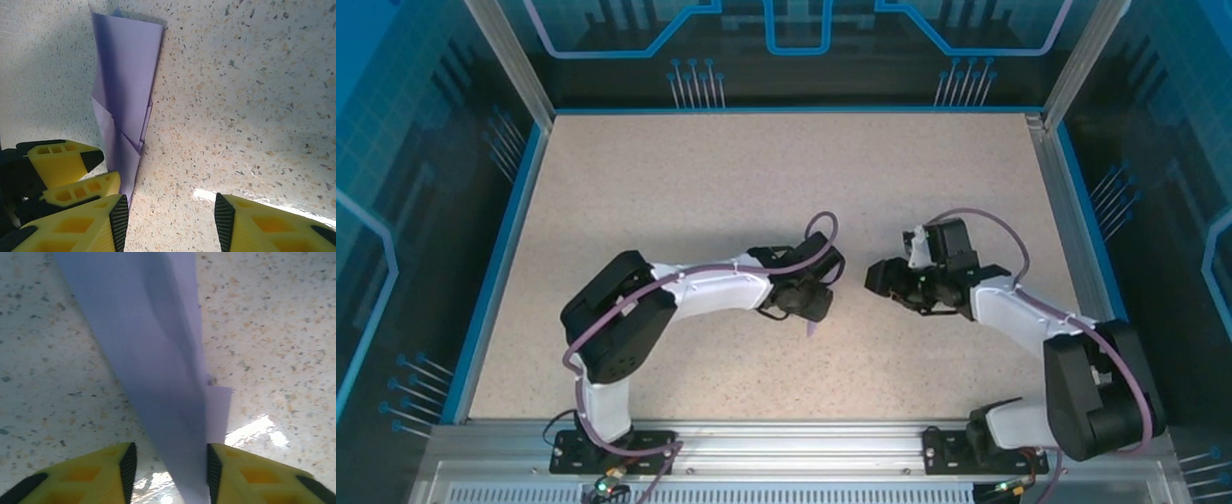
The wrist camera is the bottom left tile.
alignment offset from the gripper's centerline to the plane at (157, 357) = Left 0.7 cm, up 3.5 cm.
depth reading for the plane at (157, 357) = 10.4 cm.
